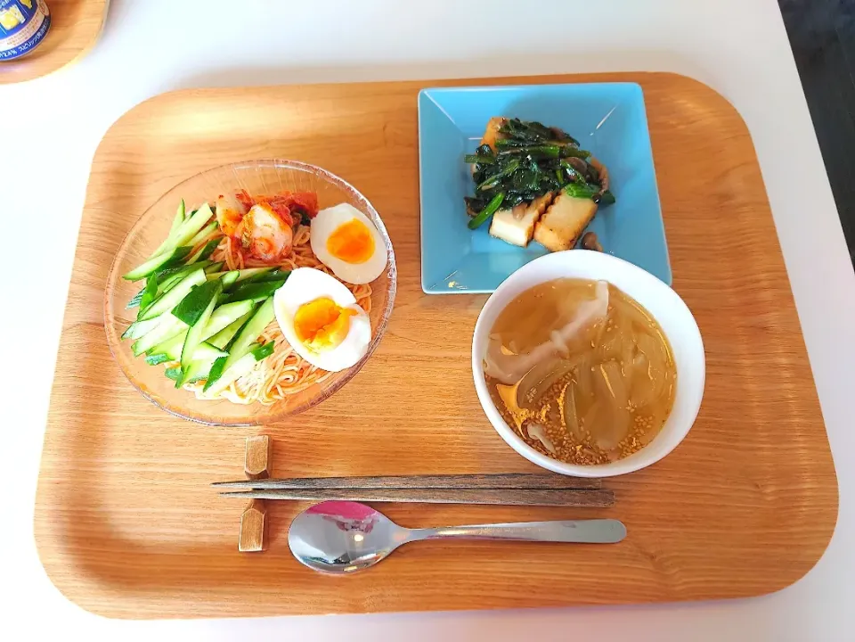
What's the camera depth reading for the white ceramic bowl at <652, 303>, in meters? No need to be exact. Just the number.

0.40

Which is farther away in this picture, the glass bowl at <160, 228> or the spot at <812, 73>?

spot at <812, 73>

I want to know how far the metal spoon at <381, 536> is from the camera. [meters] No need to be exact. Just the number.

0.40

